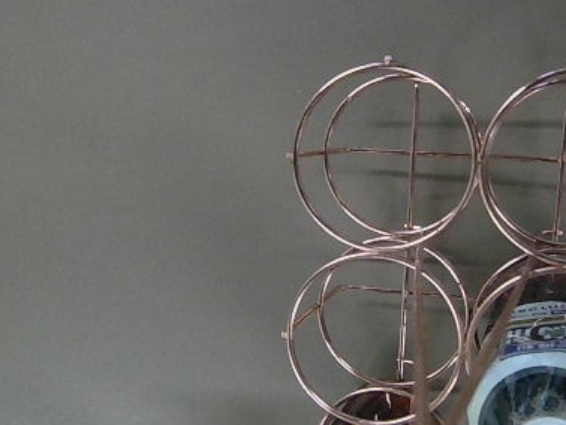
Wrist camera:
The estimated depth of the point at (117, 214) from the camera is 0.526 m.
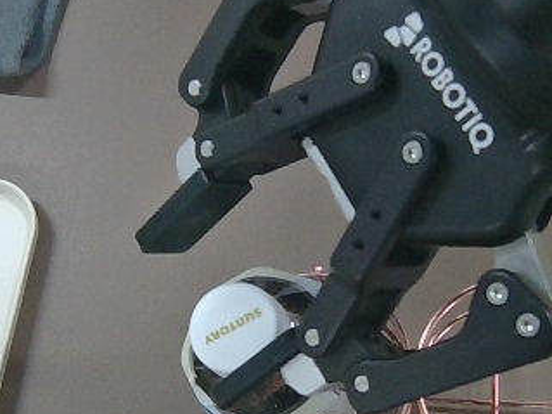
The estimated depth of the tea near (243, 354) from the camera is 0.261 m.
